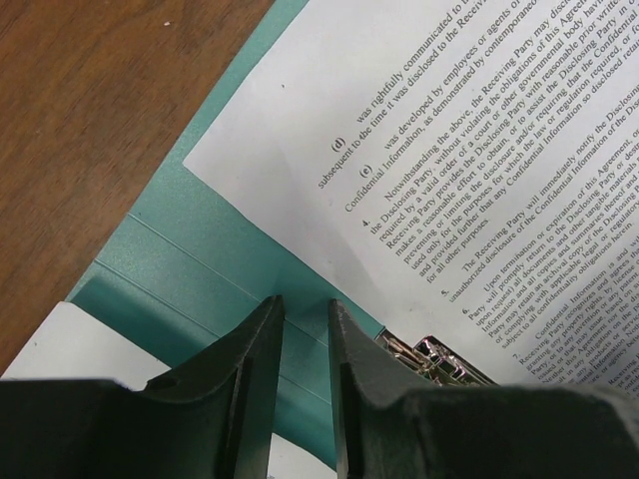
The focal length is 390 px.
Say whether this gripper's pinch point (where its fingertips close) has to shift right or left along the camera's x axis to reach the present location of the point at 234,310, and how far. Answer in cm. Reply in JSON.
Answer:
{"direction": "left", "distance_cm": 2.7}

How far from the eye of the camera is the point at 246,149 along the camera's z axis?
0.438 feet

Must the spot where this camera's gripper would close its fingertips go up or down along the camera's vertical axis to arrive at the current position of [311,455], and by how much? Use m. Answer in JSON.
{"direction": "down", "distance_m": 0.070}

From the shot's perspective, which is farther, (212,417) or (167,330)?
(167,330)

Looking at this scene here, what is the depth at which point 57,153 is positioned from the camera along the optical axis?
5.02 inches

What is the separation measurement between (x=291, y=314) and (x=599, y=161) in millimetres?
132

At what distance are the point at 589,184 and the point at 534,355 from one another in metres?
0.075

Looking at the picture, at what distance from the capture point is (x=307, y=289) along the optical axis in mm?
149

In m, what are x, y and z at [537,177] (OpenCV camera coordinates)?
(0.080, -0.025, 0.146)

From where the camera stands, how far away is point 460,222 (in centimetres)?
14.8

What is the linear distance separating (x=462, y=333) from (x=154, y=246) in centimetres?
12.6

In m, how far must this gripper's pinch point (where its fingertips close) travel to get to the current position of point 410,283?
0.043

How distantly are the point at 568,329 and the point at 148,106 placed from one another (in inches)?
7.31

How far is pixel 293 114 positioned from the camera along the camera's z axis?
13.2 cm

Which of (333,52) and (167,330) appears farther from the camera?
(167,330)

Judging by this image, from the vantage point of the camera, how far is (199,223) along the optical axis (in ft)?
0.456

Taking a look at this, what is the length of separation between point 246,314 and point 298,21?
105mm

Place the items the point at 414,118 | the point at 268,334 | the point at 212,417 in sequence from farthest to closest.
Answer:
the point at 414,118 > the point at 268,334 > the point at 212,417

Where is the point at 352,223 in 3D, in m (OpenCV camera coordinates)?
(0.010, -0.007, 0.144)

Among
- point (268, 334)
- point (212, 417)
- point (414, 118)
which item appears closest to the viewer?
point (212, 417)

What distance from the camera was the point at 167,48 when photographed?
0.123 meters

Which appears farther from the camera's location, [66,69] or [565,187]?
[565,187]

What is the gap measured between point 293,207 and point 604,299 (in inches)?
5.37

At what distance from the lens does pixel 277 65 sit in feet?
0.417

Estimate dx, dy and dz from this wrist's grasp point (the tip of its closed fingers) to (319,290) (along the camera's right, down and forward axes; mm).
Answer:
(6, -6, 2)

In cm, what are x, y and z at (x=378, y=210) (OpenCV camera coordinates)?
(1.9, -1.2, 14.4)

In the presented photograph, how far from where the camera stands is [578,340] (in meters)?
0.167
